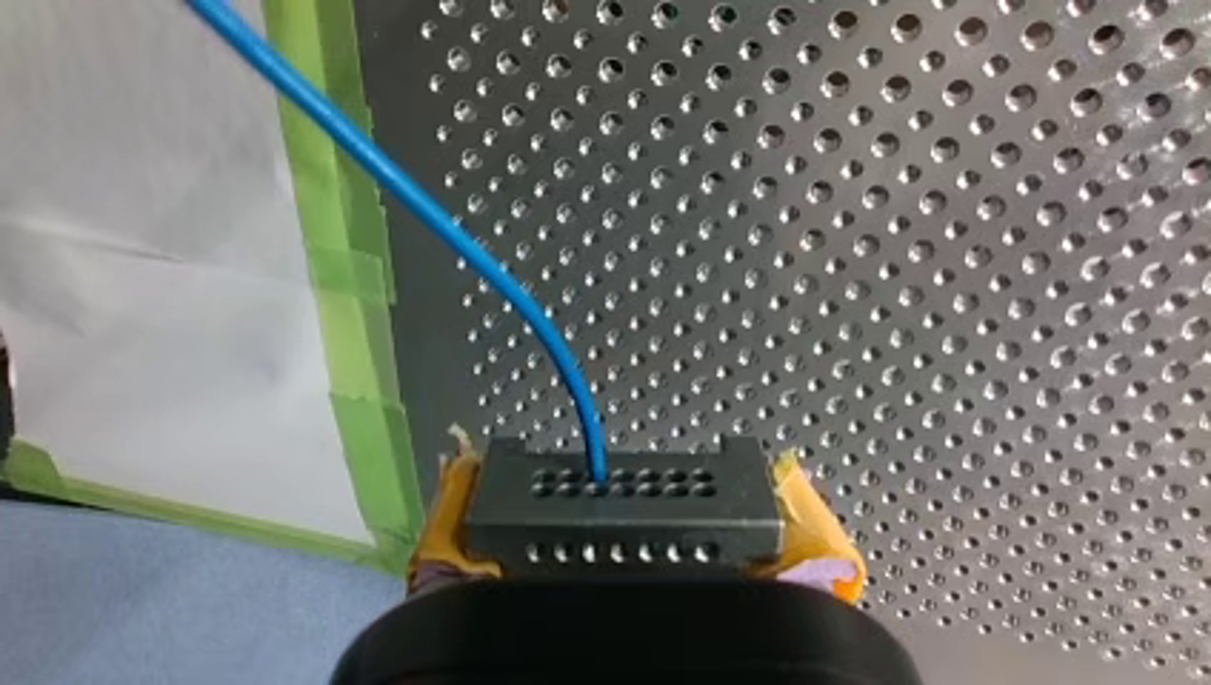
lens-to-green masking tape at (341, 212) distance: 38.8 centimeters
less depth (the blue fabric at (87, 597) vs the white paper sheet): The white paper sheet
